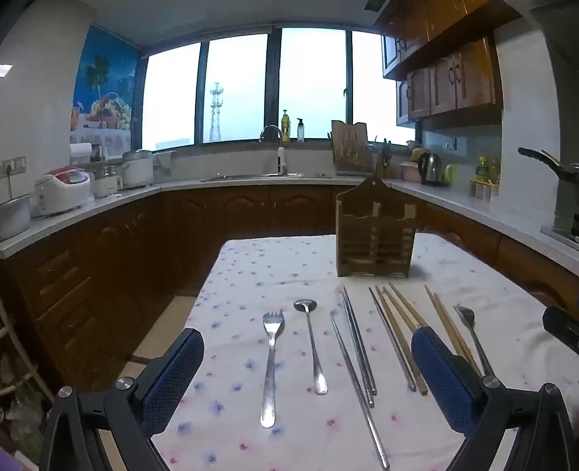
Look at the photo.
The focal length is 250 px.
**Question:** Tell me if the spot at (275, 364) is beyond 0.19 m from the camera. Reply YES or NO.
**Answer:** YES

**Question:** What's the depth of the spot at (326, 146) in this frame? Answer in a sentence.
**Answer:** The spot at (326, 146) lies at roughly 1.94 m from the camera.

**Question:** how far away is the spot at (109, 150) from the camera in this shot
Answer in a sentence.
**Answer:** Measured from the camera, the spot at (109, 150) is 1.69 m away.

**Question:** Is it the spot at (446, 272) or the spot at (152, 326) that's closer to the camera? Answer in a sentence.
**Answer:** Out of the spot at (446, 272) and the spot at (152, 326), closest to the camera is the spot at (446, 272).

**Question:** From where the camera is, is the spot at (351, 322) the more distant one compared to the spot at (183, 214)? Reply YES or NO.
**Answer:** NO

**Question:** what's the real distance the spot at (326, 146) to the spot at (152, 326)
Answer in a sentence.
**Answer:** The spot at (326, 146) and the spot at (152, 326) are 1.82 m apart.

